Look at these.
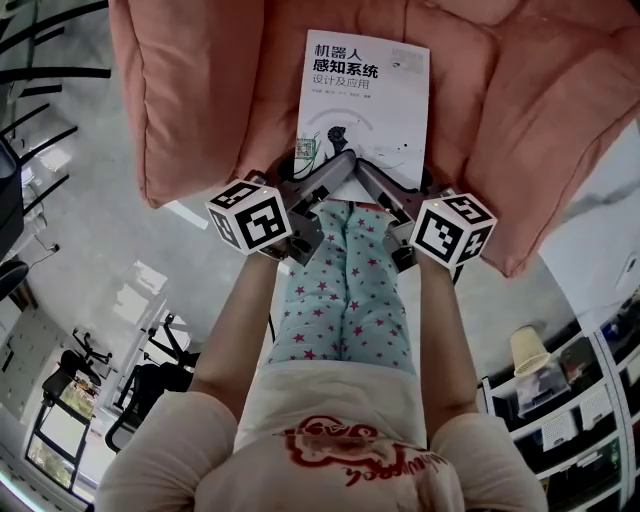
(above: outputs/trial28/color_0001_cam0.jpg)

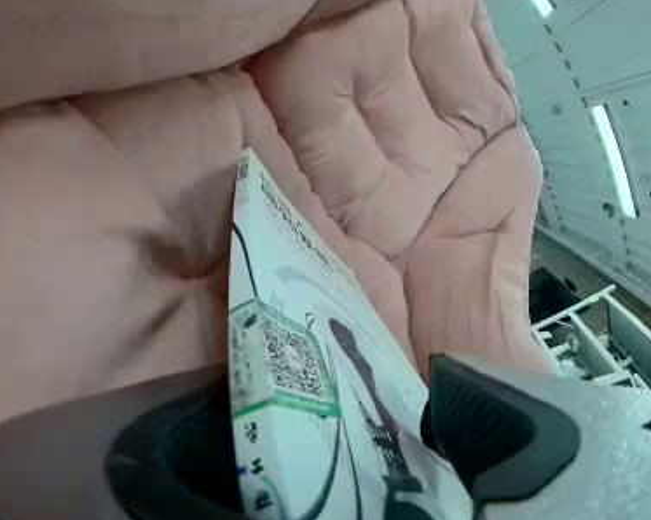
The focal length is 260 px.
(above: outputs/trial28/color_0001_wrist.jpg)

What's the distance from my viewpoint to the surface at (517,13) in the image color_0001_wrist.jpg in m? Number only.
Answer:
2.00
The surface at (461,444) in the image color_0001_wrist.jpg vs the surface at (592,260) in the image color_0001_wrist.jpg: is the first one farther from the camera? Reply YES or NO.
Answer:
NO
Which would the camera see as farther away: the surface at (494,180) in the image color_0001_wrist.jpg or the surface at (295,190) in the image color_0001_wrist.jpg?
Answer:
surface at (494,180) in the image color_0001_wrist.jpg
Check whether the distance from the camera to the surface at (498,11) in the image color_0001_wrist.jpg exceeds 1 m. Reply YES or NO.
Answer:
YES
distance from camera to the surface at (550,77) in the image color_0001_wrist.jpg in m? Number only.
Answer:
2.24
